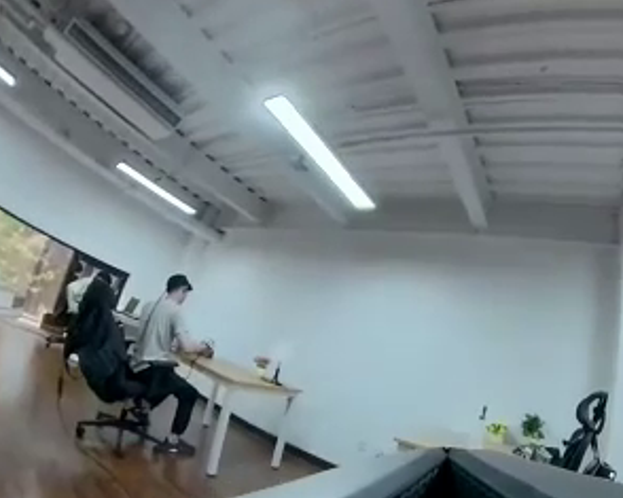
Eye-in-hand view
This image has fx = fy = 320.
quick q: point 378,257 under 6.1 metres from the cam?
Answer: yes
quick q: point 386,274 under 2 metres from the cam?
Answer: no
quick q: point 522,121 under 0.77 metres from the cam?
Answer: no
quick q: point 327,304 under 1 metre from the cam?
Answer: no
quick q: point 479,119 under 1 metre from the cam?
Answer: no
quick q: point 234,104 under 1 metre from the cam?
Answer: no
